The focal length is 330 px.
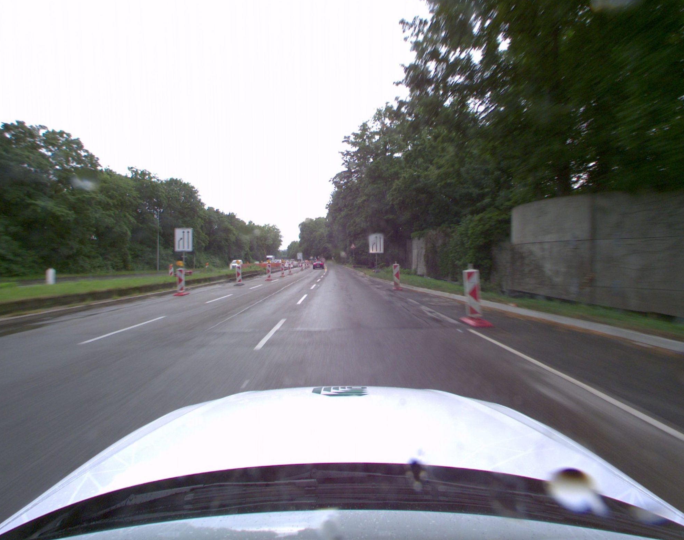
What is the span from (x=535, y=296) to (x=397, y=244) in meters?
32.7

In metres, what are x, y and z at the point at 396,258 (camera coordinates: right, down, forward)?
(6.02, -1.33, 37.25)

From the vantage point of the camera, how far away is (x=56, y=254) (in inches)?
1485

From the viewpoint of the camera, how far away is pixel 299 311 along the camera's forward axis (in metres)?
9.90

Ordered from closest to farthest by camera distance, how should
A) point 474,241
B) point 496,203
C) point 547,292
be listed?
point 547,292 → point 474,241 → point 496,203

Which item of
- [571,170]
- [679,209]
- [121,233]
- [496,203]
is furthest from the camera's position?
[121,233]

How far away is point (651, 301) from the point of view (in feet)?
33.2

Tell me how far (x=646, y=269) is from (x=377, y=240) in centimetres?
2060

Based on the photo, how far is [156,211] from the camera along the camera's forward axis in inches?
2038

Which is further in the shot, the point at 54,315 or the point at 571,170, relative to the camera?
the point at 571,170

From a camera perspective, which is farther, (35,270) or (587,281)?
(35,270)

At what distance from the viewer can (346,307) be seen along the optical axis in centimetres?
1090

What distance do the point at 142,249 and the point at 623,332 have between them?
178 feet

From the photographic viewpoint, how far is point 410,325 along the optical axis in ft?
25.5

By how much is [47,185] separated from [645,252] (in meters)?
45.0

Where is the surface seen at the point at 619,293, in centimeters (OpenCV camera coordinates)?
(865, 73, 1065)

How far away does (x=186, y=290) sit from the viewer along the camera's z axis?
1818cm

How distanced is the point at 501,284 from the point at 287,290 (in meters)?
10.7

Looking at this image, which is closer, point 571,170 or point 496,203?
point 571,170

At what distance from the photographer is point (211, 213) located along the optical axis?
73611mm

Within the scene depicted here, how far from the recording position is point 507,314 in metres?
8.83

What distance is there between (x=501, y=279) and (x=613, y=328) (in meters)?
10.9

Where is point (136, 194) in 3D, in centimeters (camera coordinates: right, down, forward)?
(-2931, -1064, 4659)
